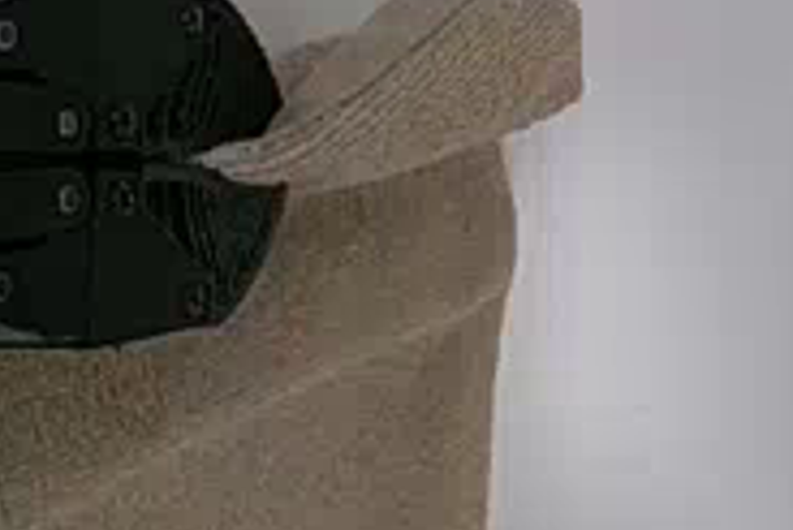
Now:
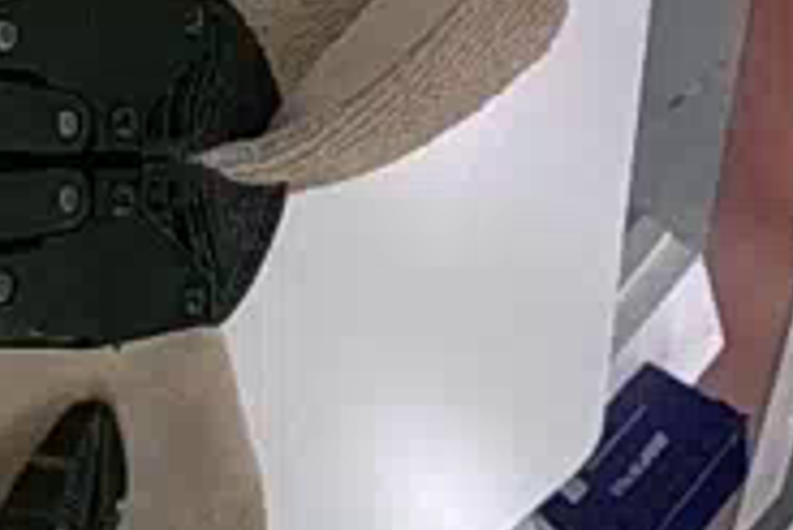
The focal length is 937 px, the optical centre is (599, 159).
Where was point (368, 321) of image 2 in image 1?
out of view
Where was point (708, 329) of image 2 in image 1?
out of view
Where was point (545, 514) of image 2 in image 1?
out of view
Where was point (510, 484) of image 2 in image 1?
out of view
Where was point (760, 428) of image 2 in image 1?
out of view
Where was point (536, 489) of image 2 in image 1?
out of view
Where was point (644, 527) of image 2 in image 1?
out of view
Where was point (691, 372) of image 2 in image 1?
out of view
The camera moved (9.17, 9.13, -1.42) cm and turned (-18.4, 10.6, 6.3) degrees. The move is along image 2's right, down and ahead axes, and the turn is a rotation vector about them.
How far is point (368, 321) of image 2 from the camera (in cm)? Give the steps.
Same point in image 1: out of view, so can't triangulate
Depth ≈ 58.4 cm
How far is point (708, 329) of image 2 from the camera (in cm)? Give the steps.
Same point in image 1: out of view, so can't triangulate
Depth ≈ 273.4 cm
